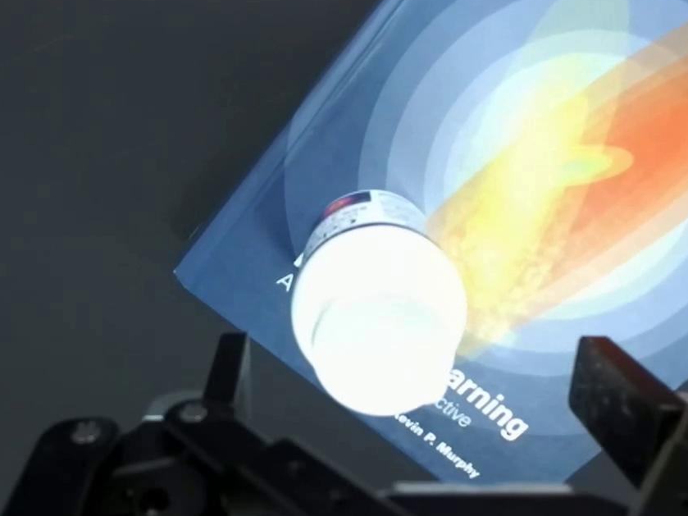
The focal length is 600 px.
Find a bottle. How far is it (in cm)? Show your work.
Location: (380, 308)
Edge pixels: (296, 277), (463, 331)
Span in pixels = sqrt((463 - 296)**2 + (331 - 277)**2) = 176 px
Real span ~ 5.5 cm
Distance from the camera = focal length * real span / span in pixels = 600 * 5.5 / 176 = 18.8 cm
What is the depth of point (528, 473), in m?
0.292
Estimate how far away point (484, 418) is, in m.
0.285
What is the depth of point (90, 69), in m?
0.288
